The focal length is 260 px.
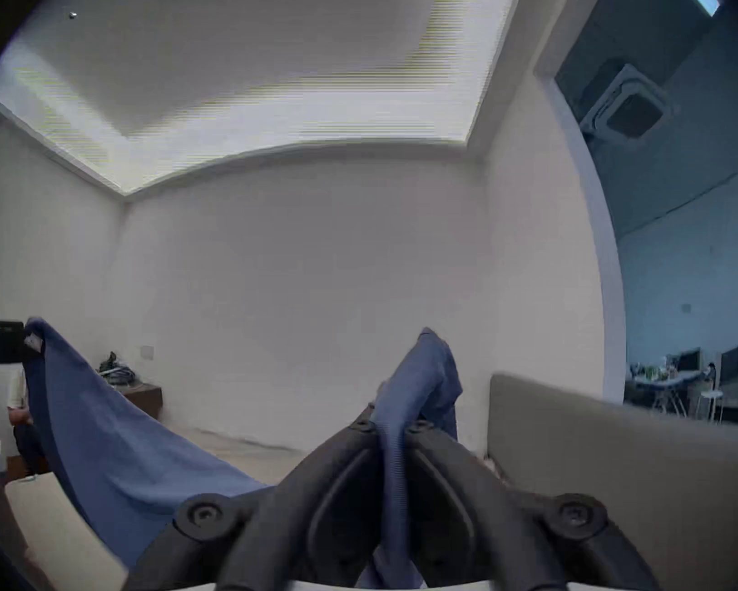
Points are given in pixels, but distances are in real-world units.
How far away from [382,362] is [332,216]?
0.931 meters

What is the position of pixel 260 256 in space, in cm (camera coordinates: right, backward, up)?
(-69.3, -156.0, 25.0)

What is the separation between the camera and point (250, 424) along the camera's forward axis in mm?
1392

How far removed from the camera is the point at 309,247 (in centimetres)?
154.0

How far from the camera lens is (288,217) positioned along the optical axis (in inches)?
62.51

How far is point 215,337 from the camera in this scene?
1.502m

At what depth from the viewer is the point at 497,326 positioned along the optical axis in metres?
1.367

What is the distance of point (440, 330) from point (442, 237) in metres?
0.557

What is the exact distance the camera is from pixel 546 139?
0.758 metres

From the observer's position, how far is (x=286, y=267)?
1.532m

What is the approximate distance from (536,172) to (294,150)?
146.3cm

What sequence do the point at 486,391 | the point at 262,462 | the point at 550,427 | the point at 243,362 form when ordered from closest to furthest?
the point at 550,427, the point at 262,462, the point at 486,391, the point at 243,362

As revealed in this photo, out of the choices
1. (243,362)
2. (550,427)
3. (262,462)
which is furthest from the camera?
(243,362)

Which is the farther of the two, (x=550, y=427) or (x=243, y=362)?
(x=243, y=362)

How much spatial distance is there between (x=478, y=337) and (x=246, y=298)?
141.7 centimetres

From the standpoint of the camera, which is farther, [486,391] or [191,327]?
[191,327]

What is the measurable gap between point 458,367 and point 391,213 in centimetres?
99.1

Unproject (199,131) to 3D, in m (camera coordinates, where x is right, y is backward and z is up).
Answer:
(-1.234, -1.360, 1.173)

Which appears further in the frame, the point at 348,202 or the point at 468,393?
the point at 348,202

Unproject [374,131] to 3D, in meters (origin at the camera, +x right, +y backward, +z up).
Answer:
(0.017, -1.471, 1.064)

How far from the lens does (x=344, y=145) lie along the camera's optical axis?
59.57 inches

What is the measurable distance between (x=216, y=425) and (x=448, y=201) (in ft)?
6.932

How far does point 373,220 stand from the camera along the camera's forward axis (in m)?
1.534
